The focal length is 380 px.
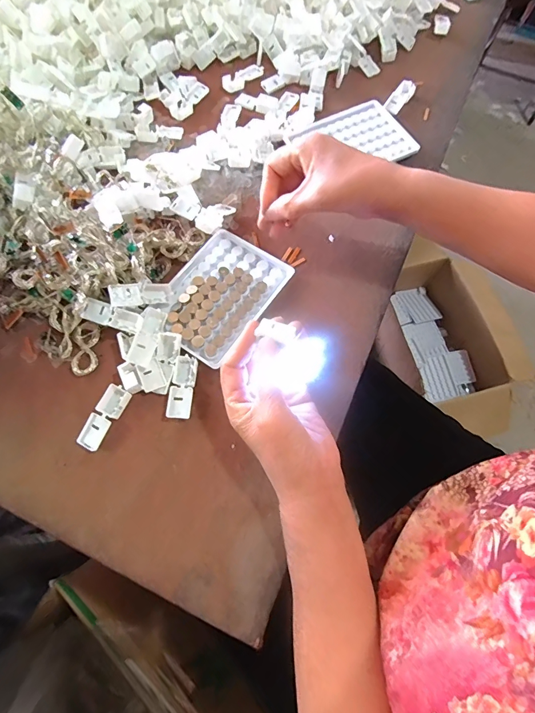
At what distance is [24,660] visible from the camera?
464 millimetres

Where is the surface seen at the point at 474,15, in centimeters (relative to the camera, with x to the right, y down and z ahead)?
(30.1, -49.6, 54.7)

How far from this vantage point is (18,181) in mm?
393

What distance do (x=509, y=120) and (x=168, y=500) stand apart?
6.344 ft

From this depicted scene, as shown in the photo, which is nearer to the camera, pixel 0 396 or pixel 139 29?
pixel 0 396

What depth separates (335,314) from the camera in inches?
14.39

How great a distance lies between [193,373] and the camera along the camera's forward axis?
13.25 inches

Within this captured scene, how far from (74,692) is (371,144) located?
0.768m

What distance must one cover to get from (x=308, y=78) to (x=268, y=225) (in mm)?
276

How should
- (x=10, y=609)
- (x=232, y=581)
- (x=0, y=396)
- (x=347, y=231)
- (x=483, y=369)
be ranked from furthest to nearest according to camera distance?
(x=483, y=369) > (x=10, y=609) > (x=347, y=231) > (x=0, y=396) > (x=232, y=581)

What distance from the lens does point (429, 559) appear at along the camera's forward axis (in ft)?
0.899

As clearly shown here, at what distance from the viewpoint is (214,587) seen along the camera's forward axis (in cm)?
27.8

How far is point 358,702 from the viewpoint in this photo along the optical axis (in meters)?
0.233

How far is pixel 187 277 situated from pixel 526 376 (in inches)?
37.69

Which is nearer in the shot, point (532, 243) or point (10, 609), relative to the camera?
point (532, 243)

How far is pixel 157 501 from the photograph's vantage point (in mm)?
303

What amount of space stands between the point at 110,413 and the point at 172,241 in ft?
0.587

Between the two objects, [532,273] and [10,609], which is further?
[10,609]

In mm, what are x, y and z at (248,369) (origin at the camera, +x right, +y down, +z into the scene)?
(-15, 10, 295)

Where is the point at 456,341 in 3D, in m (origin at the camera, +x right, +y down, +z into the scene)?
(0.558, -0.045, 1.114)

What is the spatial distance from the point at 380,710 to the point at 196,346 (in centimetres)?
28.6

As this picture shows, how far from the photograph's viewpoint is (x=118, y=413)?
1.069 ft

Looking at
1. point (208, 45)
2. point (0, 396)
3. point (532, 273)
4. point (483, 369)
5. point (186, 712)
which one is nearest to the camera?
point (532, 273)
